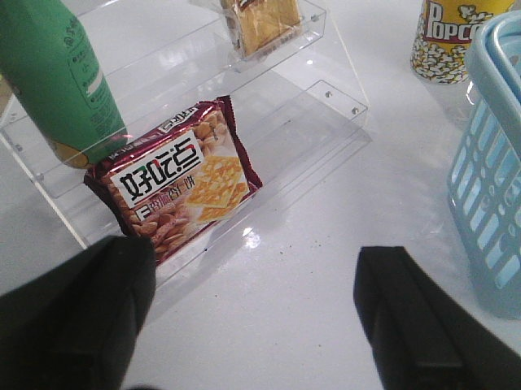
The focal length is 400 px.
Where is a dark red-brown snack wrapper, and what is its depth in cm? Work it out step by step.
Position in the image: (181, 179)
Edges: (117, 220), (239, 140)
Span in pixels = √((239 − 117)² + (220 − 140)²) = 146 px
Actual span ≈ 13.5 cm
Depth = focal length × actual span ÷ span in pixels = 400 × 13.5 ÷ 146 = 37.0 cm
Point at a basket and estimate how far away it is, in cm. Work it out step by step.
Position in the image: (483, 180)
Edges: (484, 24), (484, 303)
Span in pixels = 303 − 24 = 279 px
Actual span ≈ 24.6 cm
Depth = focal length × actual span ÷ span in pixels = 400 × 24.6 ÷ 279 = 35.3 cm
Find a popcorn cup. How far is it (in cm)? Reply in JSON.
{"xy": [449, 23], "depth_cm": 48.4}
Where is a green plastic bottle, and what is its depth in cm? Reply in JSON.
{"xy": [50, 65], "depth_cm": 27.6}
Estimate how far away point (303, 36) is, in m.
0.46
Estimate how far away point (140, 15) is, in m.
0.70
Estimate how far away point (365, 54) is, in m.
0.61
